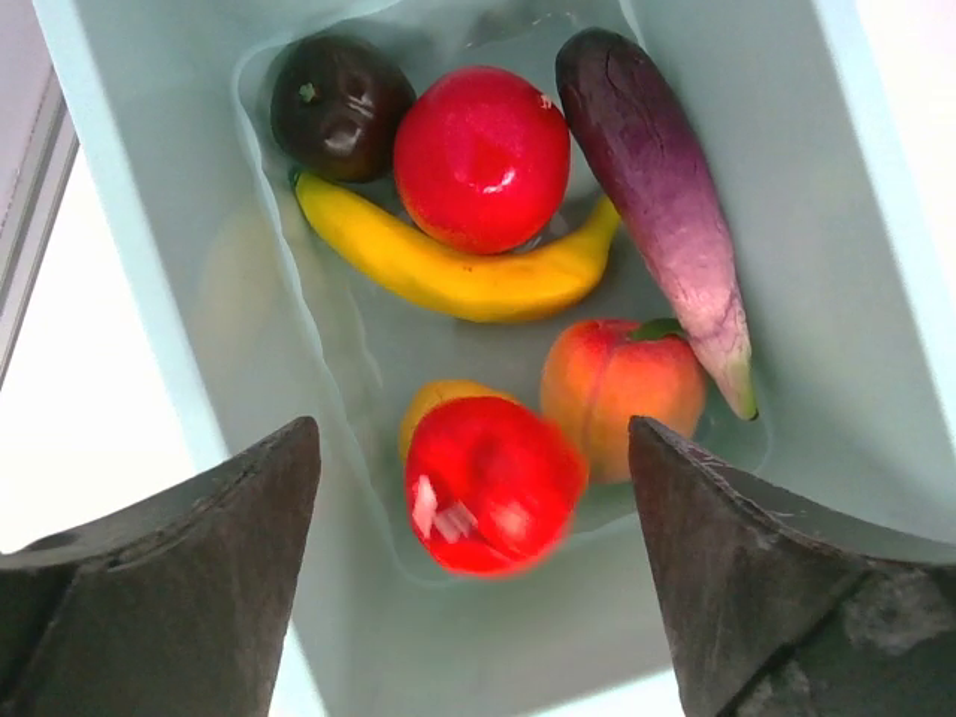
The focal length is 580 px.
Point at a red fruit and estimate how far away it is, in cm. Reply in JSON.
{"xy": [490, 481], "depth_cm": 19.8}
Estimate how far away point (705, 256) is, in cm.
23.3
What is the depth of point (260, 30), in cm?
25.3
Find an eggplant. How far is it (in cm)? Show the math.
Position in the image: (657, 194)
Edge pixels: (582, 33), (751, 358)
Span in pixels = √((751 - 582)² + (358 - 33)²) = 366 px
Physical span ≈ 15.1 cm
Depth = focal length × physical span / span in pixels = 580 × 15.1 / 366 = 23.9 cm
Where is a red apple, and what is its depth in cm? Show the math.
Position in the image: (481, 157)
Edge pixels: (425, 230), (540, 92)
Span in pixels = √((540 - 425)² + (230 - 92)²) = 180 px
Physical span ≈ 7.5 cm
Depth = focal length × physical span / span in pixels = 580 × 7.5 / 180 = 24.2 cm
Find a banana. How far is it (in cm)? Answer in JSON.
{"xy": [448, 269], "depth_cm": 26.9}
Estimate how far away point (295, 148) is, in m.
0.262
